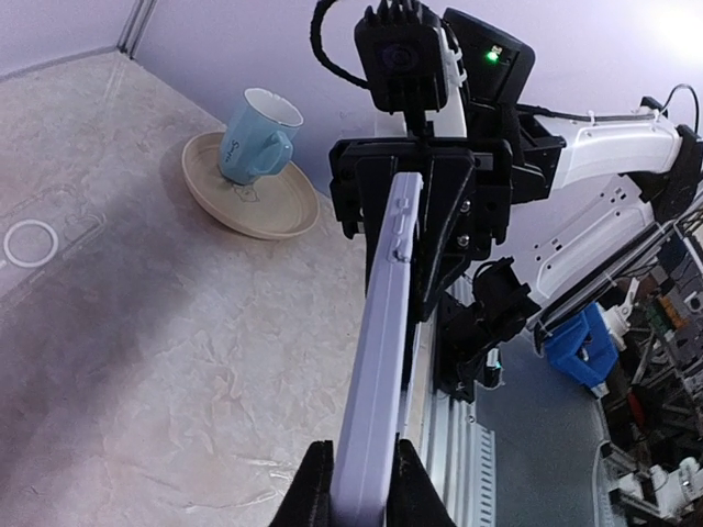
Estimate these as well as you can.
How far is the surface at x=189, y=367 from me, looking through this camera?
Roughly 30.1 centimeters.
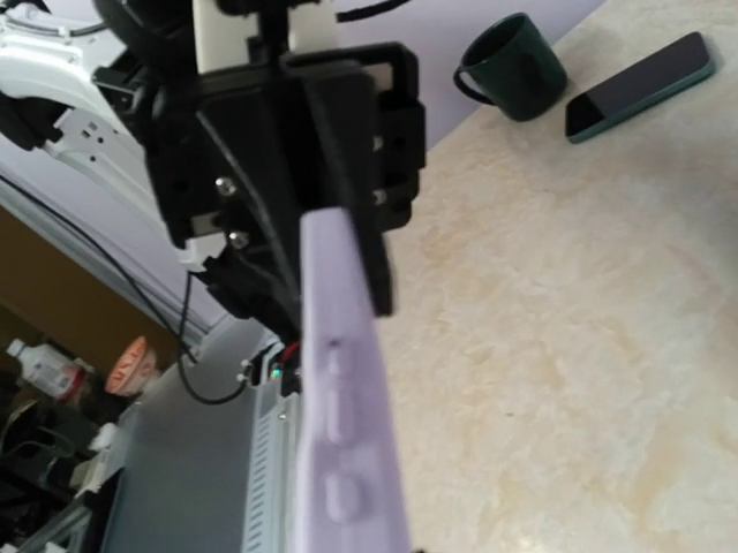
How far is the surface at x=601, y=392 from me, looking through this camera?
Roughly 33.4 centimeters.
